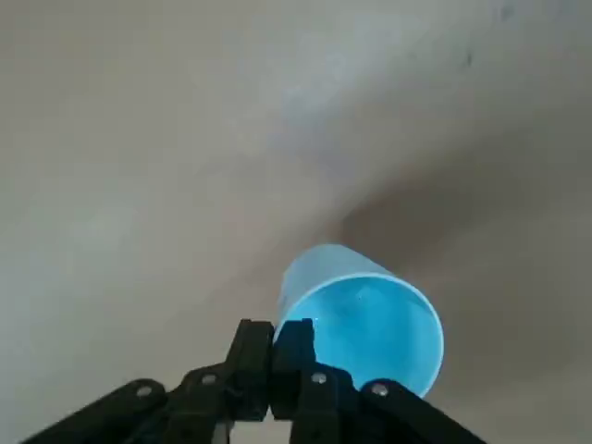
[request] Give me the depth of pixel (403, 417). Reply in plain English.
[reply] From the lens, pixel (403, 417) is about 0.087 metres away.
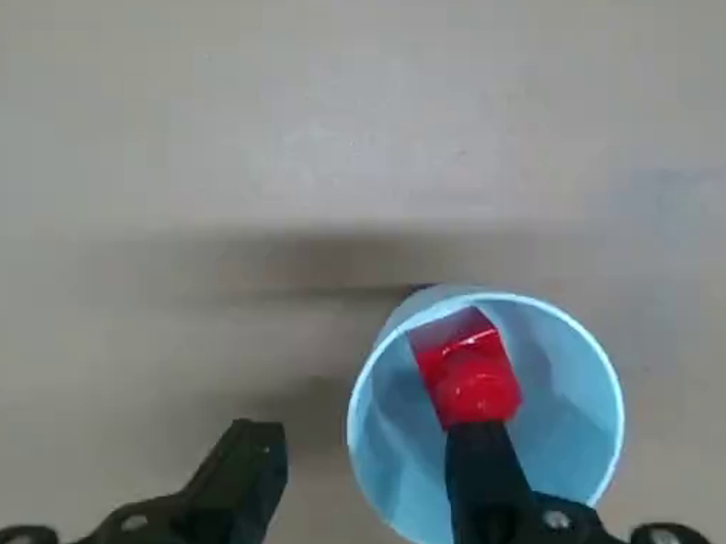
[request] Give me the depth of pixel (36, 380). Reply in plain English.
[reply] From the lens, pixel (36, 380) is about 0.235 metres away.
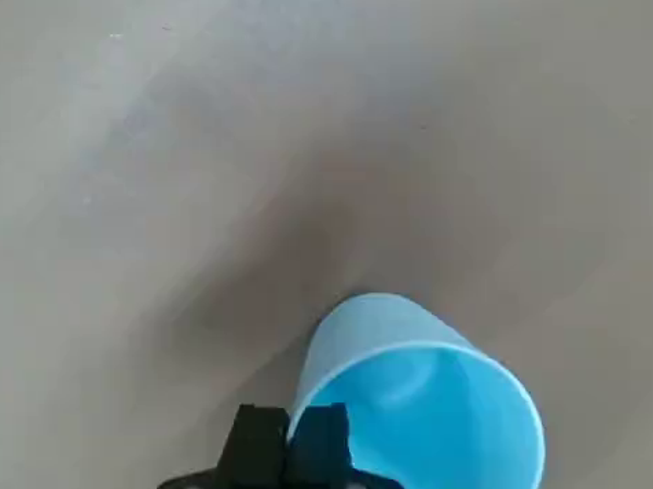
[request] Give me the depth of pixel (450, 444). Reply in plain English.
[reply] From the lens, pixel (450, 444) is about 0.189 metres away.
